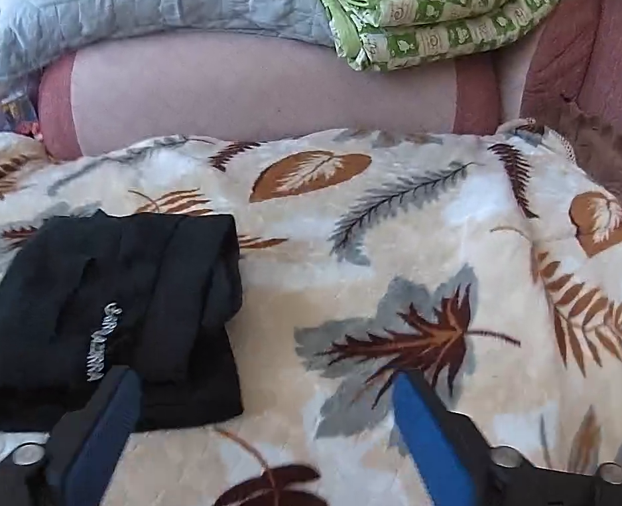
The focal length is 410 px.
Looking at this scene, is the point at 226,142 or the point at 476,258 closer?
the point at 476,258

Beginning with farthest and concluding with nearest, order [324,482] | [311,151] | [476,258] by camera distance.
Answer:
[311,151] → [476,258] → [324,482]

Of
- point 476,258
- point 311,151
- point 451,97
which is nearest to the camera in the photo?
point 476,258

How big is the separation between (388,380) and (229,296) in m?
0.113

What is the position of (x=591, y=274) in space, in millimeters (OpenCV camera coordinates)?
(268, 18, 320)

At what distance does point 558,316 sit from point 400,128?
0.413 meters

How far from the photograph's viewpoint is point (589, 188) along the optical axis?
1.469 feet

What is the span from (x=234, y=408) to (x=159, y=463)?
5.4 centimetres

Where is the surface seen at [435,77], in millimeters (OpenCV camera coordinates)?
(200, -272, 575)

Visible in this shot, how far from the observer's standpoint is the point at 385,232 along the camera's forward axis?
37.0 centimetres

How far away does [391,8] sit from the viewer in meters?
0.431

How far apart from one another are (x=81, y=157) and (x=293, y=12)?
41.1 centimetres

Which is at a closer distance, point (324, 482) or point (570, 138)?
point (324, 482)

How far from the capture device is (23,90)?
21.53 inches

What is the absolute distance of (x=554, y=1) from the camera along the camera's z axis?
19.21 inches

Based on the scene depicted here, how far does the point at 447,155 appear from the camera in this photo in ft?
1.706

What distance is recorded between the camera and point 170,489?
18.0 centimetres

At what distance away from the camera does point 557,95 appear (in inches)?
22.82

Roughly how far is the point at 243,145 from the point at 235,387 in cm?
42.5

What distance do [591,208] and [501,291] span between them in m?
0.258

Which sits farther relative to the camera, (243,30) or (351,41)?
(243,30)

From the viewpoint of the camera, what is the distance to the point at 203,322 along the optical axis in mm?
235

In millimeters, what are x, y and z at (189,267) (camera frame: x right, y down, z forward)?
(-82, 10, 268)
